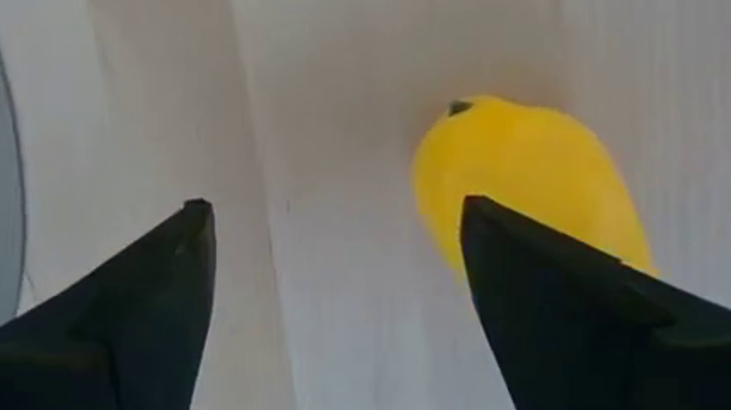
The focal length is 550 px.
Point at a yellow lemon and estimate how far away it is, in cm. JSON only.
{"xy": [529, 181], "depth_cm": 13.2}
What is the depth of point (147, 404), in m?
0.067
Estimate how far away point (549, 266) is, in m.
0.076
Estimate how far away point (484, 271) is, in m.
0.096
